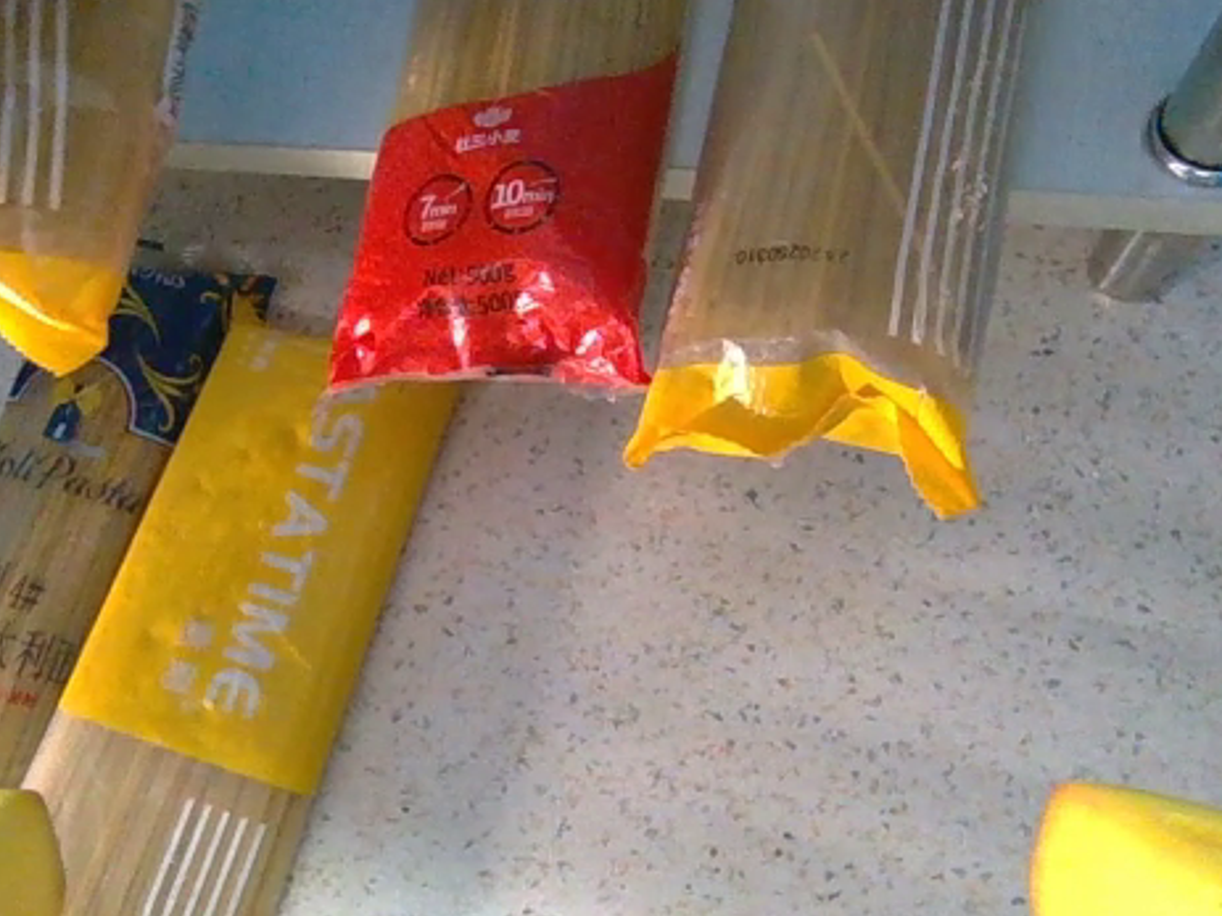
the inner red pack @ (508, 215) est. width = 77 millimetres.
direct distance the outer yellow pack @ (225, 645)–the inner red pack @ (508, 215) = 153 millimetres.
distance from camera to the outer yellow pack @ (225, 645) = 308 millimetres.
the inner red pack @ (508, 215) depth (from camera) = 258 millimetres.
